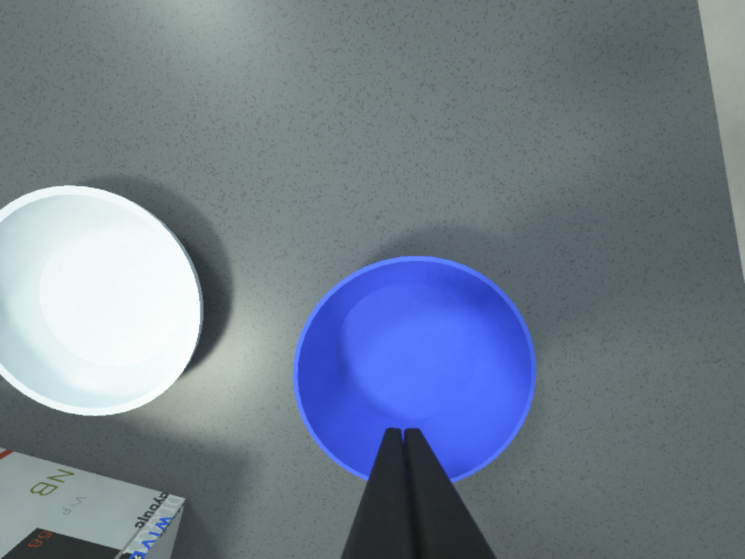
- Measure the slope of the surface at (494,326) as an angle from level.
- 61 deg
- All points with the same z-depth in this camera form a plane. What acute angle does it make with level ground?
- 7 deg
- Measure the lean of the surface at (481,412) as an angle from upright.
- 28 deg
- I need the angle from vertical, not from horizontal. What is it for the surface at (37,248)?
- 62 deg
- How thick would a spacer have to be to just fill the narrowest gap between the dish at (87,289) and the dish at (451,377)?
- 5.9 cm
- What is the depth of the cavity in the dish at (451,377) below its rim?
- 3.5 cm
